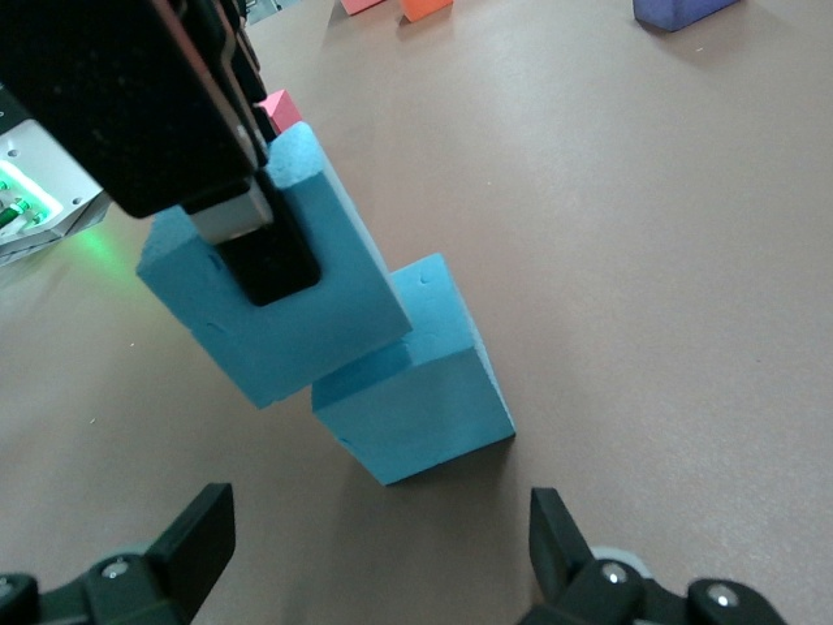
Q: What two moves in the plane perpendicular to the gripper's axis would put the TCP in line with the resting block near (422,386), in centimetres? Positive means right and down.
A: (1.2, -3.2)
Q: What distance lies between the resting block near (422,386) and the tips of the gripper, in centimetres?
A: 4.0
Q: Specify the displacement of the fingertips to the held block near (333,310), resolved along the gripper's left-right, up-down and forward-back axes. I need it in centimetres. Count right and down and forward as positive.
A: (-1.6, -6.2, -0.2)
